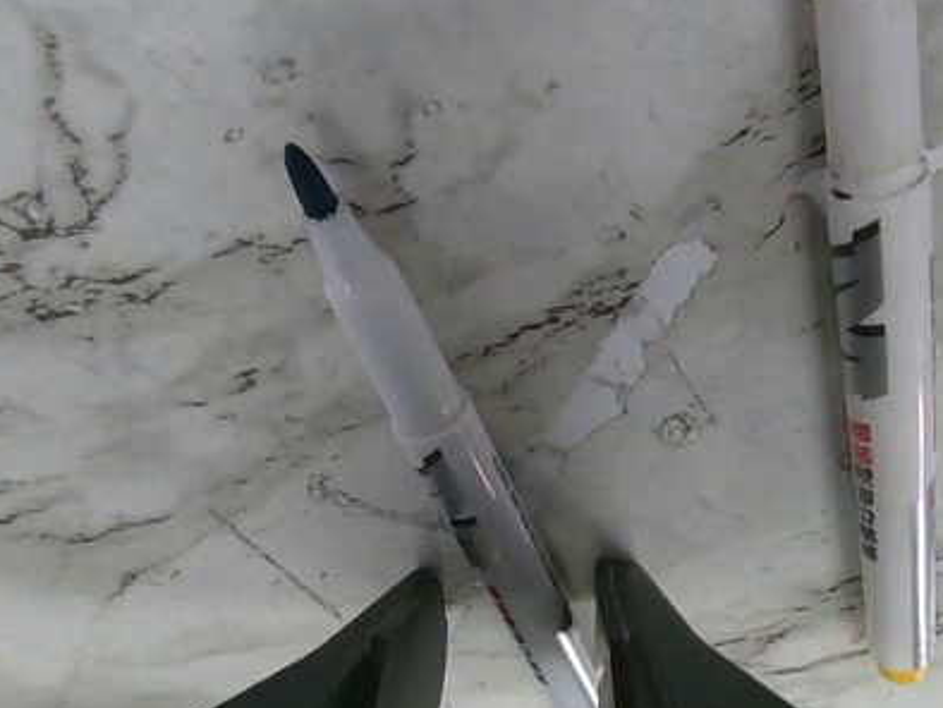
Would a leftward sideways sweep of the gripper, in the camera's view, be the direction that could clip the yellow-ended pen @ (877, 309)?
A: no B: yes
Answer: A
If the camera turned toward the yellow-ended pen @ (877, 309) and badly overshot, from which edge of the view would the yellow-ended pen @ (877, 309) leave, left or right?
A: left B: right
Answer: A
